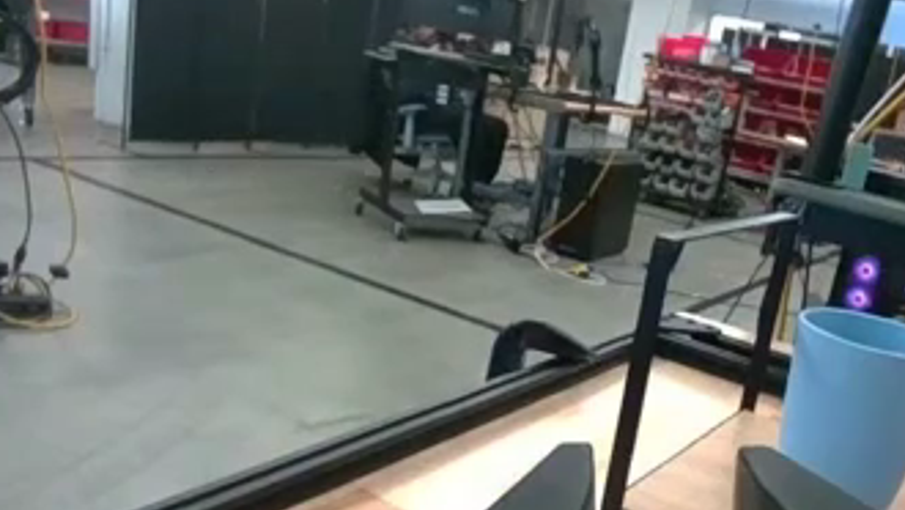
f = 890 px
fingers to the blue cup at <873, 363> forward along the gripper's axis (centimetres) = 29.1
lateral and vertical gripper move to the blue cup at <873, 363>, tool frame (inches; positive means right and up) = (4.9, -4.1)
